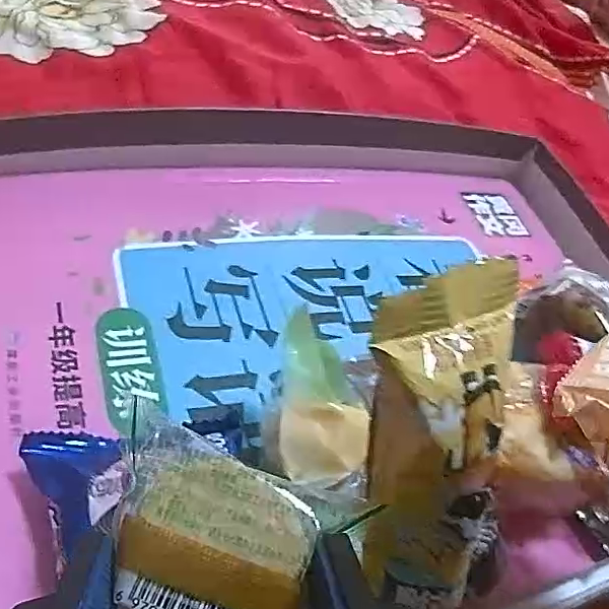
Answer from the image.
> If the yellow square snack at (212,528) were pushed to the left in the image, would it end up nearer the photo's centre?
No
> In this frame rotated by 180 degrees, is the yellow square snack to the left or right of the tall yellow packet at (444,340)?
Right
